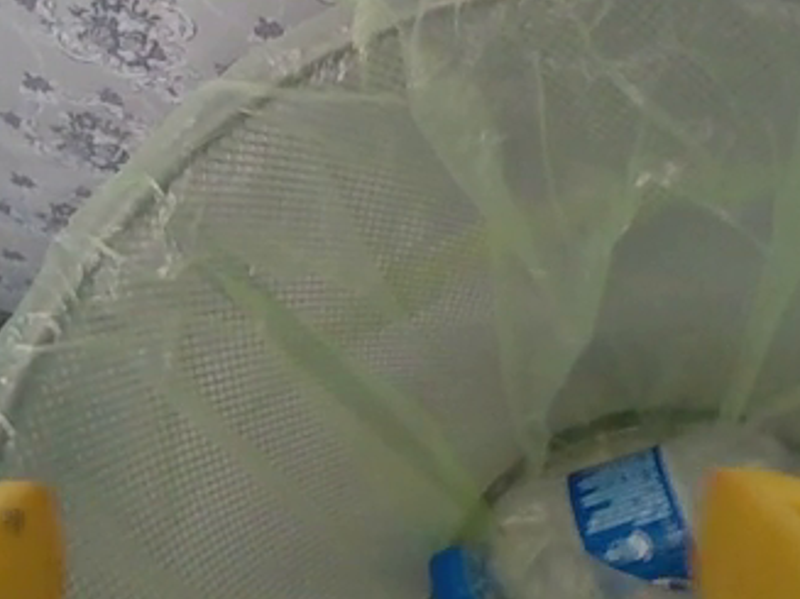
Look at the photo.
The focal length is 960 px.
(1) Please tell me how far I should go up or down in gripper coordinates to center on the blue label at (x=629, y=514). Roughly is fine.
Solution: down 21 cm
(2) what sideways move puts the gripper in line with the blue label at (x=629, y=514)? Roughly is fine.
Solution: right 10 cm
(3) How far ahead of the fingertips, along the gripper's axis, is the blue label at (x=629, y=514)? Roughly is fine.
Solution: 21 cm
